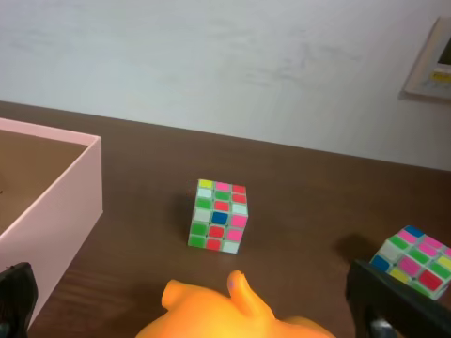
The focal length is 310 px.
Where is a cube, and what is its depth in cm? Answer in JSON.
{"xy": [220, 214], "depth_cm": 31.4}
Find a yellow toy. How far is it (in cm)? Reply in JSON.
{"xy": [206, 314], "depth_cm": 20.4}
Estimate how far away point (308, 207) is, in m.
0.441
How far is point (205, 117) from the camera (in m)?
0.616
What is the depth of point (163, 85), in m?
0.591
